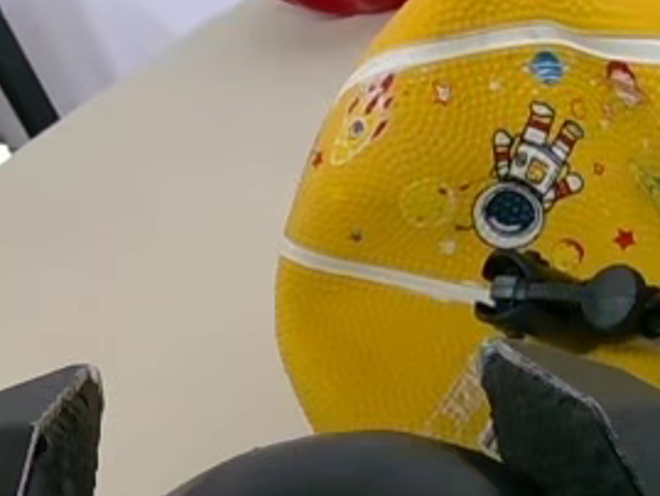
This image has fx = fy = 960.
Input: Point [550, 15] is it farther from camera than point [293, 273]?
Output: nope
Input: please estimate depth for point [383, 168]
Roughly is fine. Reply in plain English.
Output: About 10 inches.
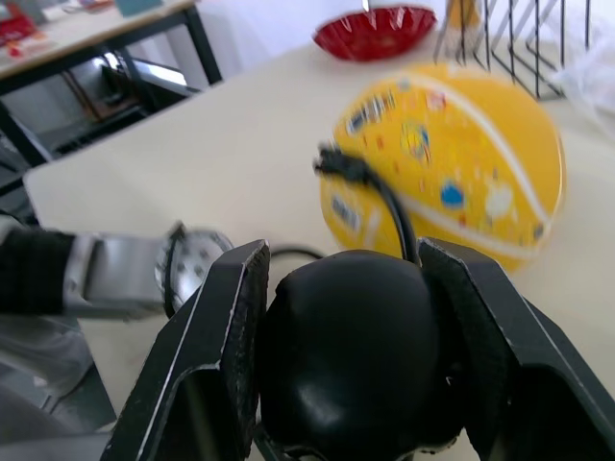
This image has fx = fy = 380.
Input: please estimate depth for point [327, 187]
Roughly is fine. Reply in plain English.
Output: About 11 inches.
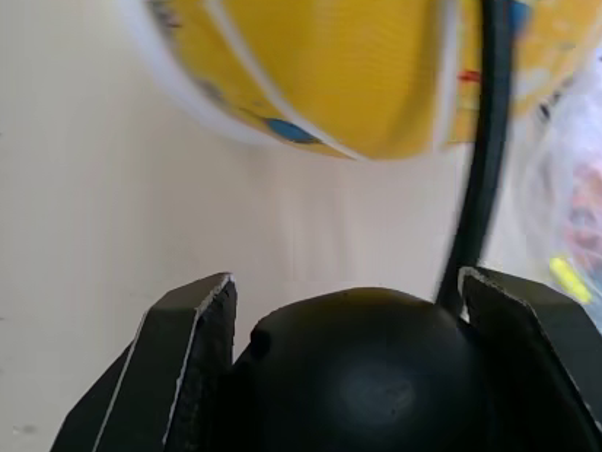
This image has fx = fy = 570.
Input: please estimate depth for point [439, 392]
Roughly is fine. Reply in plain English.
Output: About 3 inches.
